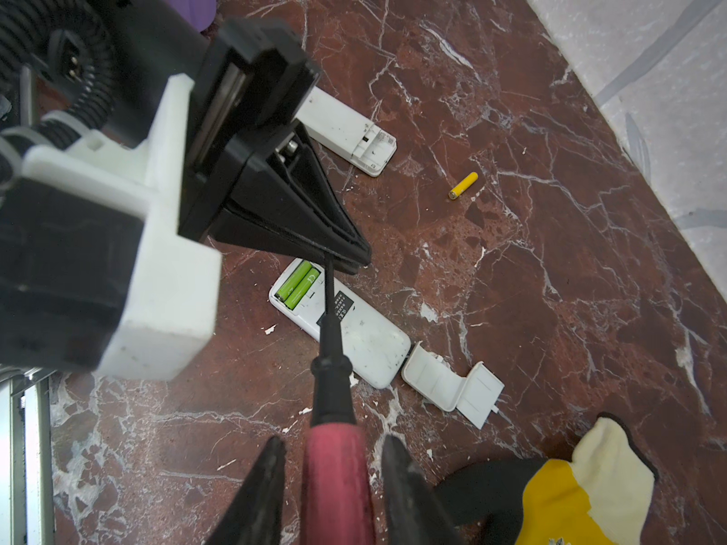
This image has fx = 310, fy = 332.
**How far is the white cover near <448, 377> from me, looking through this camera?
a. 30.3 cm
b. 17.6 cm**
a. 30.3 cm

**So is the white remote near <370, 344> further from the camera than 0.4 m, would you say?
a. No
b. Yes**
a. No

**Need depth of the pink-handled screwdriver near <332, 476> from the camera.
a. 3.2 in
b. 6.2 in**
a. 3.2 in

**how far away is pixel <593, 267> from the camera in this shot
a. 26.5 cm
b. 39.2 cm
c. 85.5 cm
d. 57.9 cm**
b. 39.2 cm

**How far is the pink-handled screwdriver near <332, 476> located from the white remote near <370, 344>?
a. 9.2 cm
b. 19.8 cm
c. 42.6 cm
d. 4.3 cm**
b. 19.8 cm

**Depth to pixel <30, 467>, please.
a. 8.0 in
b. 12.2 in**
a. 8.0 in

